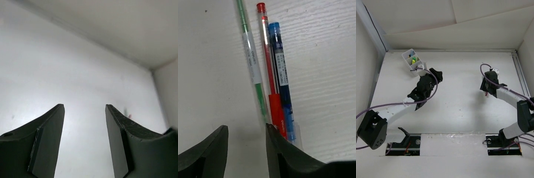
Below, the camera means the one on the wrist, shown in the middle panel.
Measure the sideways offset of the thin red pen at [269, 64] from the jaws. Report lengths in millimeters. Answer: 20 millimeters to the right.
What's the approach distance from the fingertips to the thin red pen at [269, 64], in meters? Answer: 0.06 meters.
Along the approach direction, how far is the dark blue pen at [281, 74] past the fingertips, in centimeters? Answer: 5 centimeters.
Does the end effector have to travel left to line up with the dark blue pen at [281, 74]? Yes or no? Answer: No.
